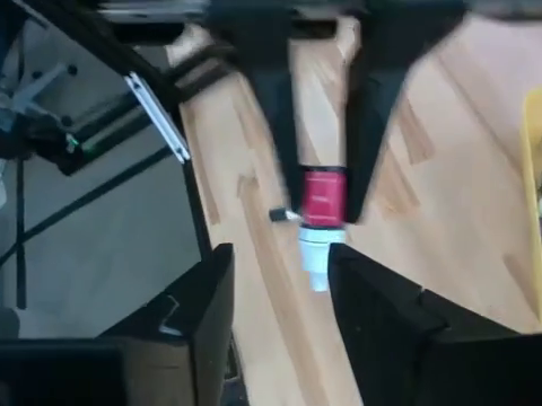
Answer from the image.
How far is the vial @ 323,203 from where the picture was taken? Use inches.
Around 5.1 in.
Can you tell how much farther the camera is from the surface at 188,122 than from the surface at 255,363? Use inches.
Approximately 6.5 in.
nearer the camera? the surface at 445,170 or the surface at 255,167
The surface at 445,170, I think.
